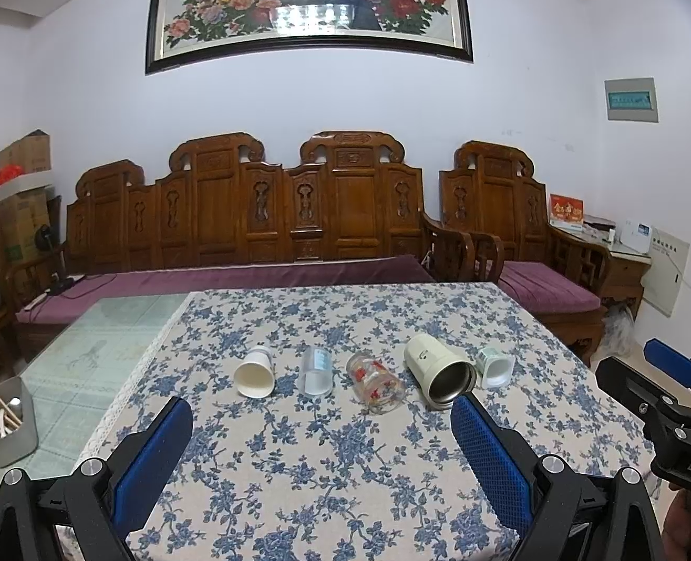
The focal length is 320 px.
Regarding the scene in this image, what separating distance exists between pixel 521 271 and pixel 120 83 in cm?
243.9

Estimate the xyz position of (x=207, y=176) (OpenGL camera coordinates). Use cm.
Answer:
(-70.4, 55.4, -150.6)

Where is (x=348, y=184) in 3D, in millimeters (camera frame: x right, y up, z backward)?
(20, 485, -1575)

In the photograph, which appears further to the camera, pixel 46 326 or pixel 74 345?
pixel 46 326

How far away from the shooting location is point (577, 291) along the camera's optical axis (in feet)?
3.970

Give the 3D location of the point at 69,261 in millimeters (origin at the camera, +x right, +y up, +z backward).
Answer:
(-1719, 165, -1479)

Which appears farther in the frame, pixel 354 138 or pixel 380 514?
pixel 354 138

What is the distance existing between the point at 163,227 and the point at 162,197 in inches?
6.67

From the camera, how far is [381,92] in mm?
1477

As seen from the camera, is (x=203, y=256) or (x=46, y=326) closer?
(x=46, y=326)

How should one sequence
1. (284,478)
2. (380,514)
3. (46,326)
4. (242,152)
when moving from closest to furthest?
(380,514)
(284,478)
(46,326)
(242,152)

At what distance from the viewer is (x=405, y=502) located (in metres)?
0.327

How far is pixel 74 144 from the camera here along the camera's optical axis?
1.358 metres

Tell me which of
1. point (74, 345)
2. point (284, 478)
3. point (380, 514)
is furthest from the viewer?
point (74, 345)

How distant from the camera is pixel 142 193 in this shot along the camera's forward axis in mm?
1487

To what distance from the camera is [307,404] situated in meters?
0.502

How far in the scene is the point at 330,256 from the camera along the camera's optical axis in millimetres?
1606

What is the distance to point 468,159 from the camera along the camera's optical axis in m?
1.600

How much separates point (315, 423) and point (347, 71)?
5.347 ft

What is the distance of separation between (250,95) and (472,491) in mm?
1776

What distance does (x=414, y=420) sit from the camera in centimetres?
46.6

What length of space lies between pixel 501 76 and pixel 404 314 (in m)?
1.636

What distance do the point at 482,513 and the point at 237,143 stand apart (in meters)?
1.705
